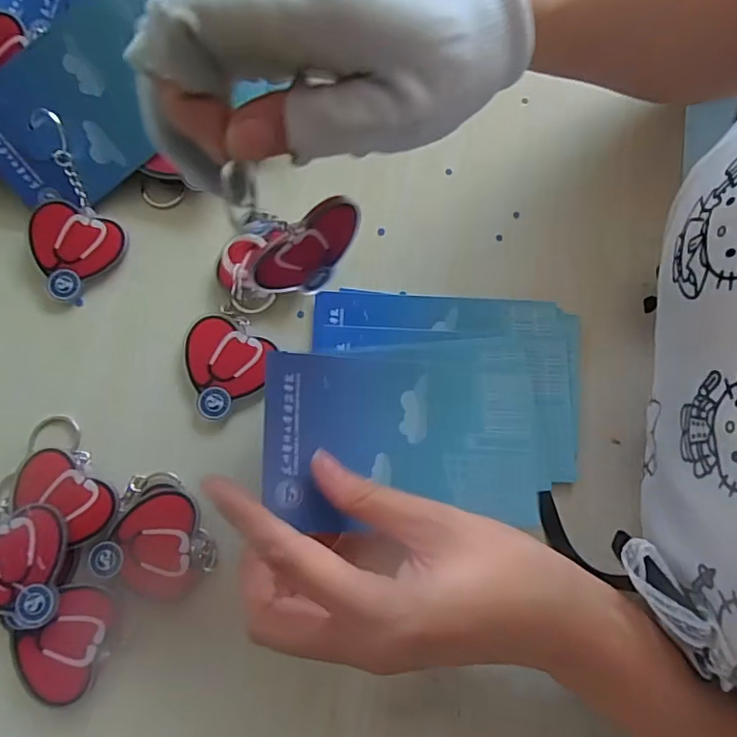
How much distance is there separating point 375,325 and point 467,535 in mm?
130

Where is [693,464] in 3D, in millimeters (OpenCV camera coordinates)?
(129, 38, 215)

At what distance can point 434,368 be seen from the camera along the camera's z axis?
0.27 meters

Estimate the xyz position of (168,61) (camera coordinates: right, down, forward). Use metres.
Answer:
(-0.054, -0.084, 0.148)

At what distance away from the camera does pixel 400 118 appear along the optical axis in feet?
0.56

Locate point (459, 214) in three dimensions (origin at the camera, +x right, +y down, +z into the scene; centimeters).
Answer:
(5.3, -8.9, 31.5)

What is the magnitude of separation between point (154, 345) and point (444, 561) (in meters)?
0.19

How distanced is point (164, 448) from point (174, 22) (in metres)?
0.20

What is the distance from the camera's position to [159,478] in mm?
272

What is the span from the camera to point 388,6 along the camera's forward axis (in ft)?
0.52

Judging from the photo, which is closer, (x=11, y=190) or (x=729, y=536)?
(x=729, y=536)

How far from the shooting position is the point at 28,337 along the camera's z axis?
0.29 m

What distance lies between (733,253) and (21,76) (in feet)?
1.16

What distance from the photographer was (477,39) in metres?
0.18

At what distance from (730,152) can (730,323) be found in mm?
68

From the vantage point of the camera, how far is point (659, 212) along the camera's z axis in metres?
0.31

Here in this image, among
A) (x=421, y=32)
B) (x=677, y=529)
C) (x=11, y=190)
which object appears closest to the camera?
(x=421, y=32)

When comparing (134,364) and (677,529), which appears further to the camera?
(134,364)

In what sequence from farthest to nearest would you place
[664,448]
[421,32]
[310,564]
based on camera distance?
[664,448]
[310,564]
[421,32]

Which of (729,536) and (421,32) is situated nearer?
(421,32)

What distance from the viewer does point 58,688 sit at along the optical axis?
0.24 m

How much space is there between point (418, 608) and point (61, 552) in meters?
0.17

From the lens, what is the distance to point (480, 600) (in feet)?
0.62
